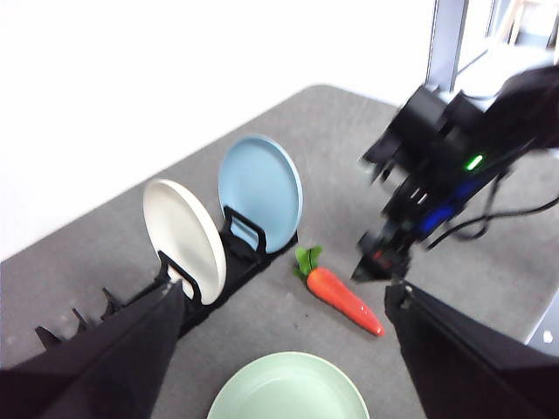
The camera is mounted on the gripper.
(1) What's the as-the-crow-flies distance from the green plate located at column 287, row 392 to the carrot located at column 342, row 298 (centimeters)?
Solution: 16 cm
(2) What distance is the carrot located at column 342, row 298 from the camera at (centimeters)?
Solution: 61 cm
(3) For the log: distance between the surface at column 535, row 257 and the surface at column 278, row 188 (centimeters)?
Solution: 44 cm
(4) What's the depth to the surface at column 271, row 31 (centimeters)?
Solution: 101 cm
